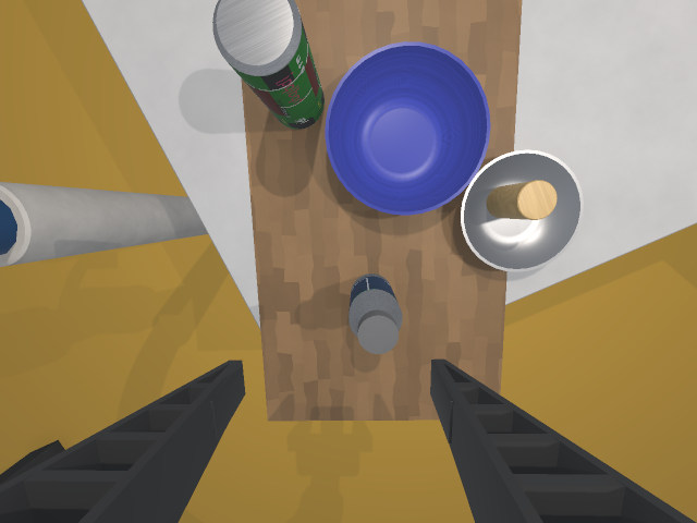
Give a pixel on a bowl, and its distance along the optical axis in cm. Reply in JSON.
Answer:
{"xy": [407, 128], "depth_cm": 30.9}

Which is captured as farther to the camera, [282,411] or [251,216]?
[282,411]

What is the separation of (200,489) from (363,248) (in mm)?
1489

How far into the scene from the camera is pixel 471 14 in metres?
0.294

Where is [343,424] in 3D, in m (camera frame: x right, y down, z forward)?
(-0.019, 0.638, 1.217)

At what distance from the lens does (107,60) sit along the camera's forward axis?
1.027 meters

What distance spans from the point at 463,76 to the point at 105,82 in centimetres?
127.1

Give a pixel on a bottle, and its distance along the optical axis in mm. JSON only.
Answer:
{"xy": [375, 314], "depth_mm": 229}

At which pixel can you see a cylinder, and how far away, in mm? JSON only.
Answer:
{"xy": [523, 201], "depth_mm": 255}

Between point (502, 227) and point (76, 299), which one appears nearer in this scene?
point (502, 227)

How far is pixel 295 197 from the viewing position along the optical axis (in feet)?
1.073

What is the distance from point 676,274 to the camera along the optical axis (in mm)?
1083

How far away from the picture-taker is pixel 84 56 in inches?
40.44

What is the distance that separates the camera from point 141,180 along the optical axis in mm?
1087

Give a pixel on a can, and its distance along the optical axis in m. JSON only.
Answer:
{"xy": [271, 57], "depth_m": 0.182}

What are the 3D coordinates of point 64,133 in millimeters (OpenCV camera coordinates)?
(-977, -441, 1070)

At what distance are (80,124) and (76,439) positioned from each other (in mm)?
1224

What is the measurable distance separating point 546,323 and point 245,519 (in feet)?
4.736

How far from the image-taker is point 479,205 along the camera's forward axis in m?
0.318

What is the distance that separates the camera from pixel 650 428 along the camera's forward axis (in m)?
1.180
